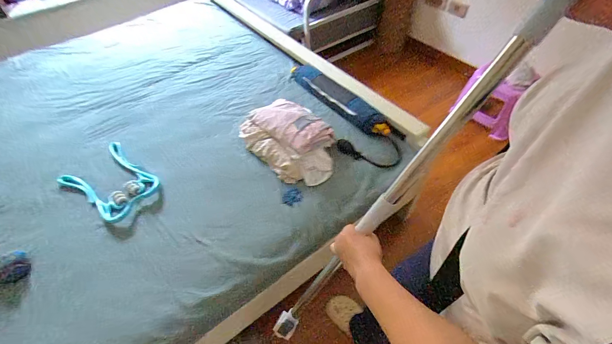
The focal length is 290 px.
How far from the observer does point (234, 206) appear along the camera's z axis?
2.806ft

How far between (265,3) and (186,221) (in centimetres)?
149.6

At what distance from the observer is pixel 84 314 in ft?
2.258

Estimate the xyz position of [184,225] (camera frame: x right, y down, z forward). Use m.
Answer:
(-0.351, 0.155, 0.829)

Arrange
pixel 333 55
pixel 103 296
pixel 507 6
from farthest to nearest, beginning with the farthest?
pixel 333 55 > pixel 507 6 > pixel 103 296

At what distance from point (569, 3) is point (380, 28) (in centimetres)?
222.6

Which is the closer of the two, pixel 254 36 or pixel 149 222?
pixel 149 222

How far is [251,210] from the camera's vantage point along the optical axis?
848 mm

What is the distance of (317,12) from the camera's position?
177.7 centimetres

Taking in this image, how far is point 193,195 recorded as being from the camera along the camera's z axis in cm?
89.0

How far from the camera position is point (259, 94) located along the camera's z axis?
1.211 meters

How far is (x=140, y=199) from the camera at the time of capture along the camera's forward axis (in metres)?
0.876

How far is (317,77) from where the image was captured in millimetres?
1193

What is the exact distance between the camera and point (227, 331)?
0.854 metres

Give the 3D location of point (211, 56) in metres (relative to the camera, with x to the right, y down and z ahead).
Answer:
(-0.447, -0.548, 1.355)

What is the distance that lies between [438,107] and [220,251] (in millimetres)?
865

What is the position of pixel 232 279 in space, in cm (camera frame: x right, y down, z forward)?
(-19.1, 28.0, 74.3)

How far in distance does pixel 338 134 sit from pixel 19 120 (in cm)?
123.4

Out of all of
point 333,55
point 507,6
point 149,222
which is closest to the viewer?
point 149,222

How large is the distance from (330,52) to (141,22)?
3.927 feet

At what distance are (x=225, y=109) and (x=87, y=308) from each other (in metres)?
0.768

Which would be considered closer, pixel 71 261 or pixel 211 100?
pixel 71 261

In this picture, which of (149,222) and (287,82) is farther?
(287,82)
